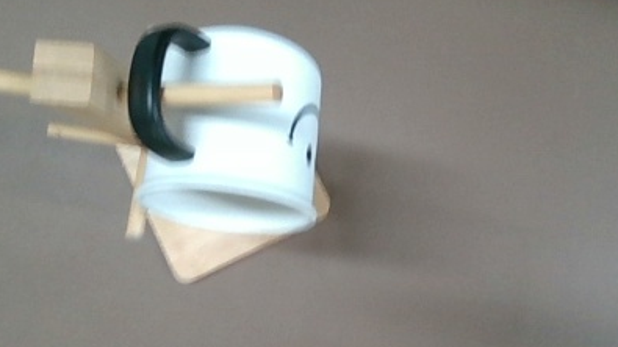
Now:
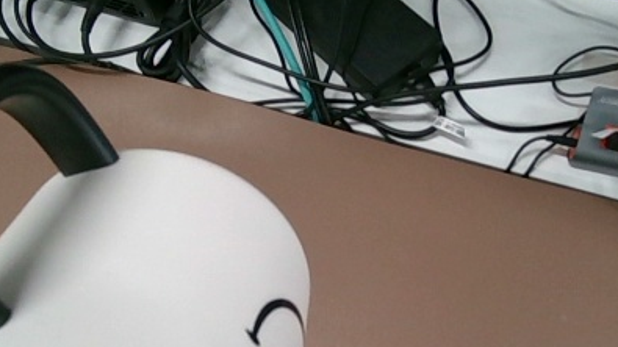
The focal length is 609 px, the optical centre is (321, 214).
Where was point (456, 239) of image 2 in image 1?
[487, 32]
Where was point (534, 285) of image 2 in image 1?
[552, 67]
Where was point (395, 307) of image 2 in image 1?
[438, 93]
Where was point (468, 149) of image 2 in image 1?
out of view
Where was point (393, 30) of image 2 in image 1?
out of view
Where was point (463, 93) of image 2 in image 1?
out of view
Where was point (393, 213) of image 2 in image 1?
[433, 12]
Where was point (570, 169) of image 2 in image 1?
out of view
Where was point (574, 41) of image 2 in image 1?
out of view
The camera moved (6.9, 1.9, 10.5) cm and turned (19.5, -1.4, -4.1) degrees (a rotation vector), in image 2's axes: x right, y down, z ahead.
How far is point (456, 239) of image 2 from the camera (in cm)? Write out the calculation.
In image 1: (487, 32)
Lens distortion: small
Corrected for the turn = (487, 32) rotated by (-19.5, 1.4, 4.1) degrees = (502, 256)
Shift in x = 502 - 456 = 46 px
Pixels from centre = 502 - 321 = 181 px
Depth = (focal length * move right - pixels from centre * move ahead) / shift = (609 * 6.9 - 181 * 10.5) / 46 = (4202.1 - 1900.5) / 46 = 2301.6 / 46 = 50.0 cm
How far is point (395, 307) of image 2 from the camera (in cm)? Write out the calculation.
In image 1: (438, 93)
Lens distortion: small
Corrected for the turn = (438, 93) rotated by (-19.5, 1.4, 4.1) degrees = (454, 311)
Shift in x = 454 - 395 = 59 px
Pixels from centre = 454 - 321 = 133 px
Depth = (focal length * move right - pixels from centre * move ahead) / shift = (609 * 6.9 - 133 * 10.5) / 59 = (4202.1 - 1396.5) / 59 = 2805.6 / 59 = 47.6 cm
